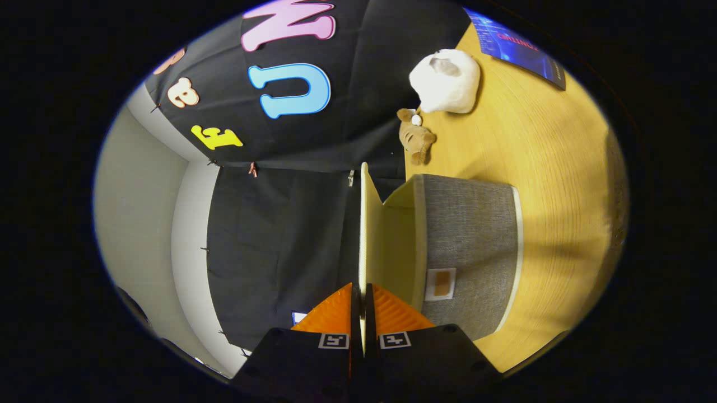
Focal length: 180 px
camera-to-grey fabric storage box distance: 17 centimeters
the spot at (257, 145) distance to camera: 93 centimeters
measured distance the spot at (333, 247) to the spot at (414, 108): 91 centimeters
